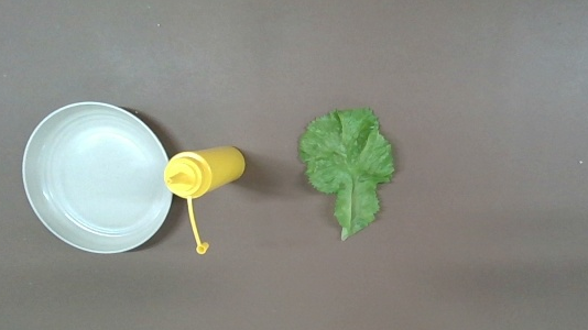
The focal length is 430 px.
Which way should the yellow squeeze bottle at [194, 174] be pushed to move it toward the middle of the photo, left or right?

right

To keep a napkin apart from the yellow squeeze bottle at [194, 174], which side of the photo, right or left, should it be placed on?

right

